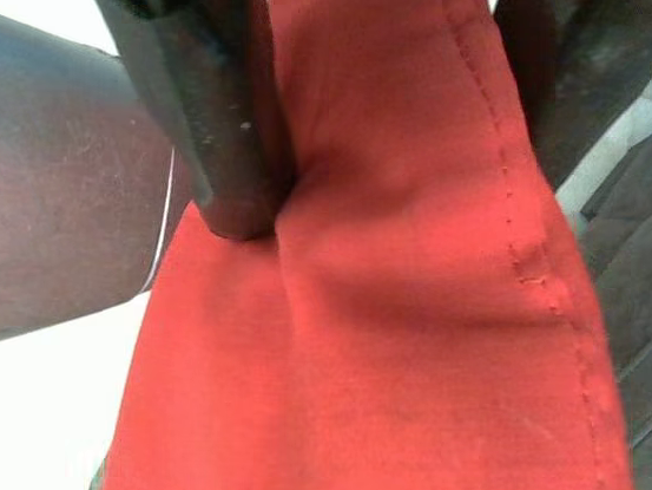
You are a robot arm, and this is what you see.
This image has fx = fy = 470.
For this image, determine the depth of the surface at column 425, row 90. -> 6.5 centimeters
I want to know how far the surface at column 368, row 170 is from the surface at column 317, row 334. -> 2.5 centimeters
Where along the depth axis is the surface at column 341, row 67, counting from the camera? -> 7.7 centimeters
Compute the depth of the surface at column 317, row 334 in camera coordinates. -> 6.6 centimeters
